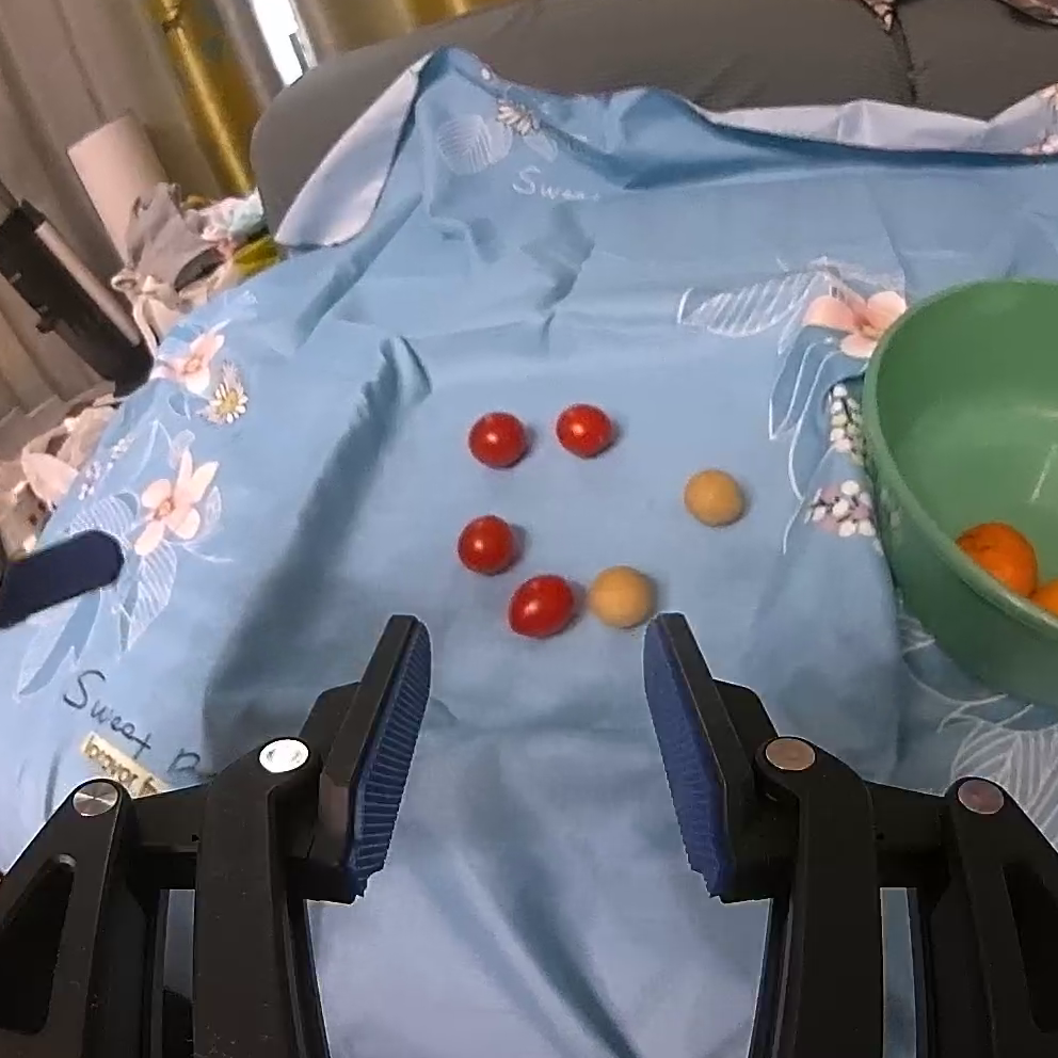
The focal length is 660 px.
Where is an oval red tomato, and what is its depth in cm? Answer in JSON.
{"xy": [543, 604], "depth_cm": 27.2}
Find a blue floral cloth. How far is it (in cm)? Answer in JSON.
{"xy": [738, 267], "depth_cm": 45.2}
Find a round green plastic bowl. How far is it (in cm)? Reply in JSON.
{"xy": [999, 401], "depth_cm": 27.6}
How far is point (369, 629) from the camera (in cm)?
30.6
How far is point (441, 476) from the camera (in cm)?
37.6
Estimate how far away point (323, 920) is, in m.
0.196
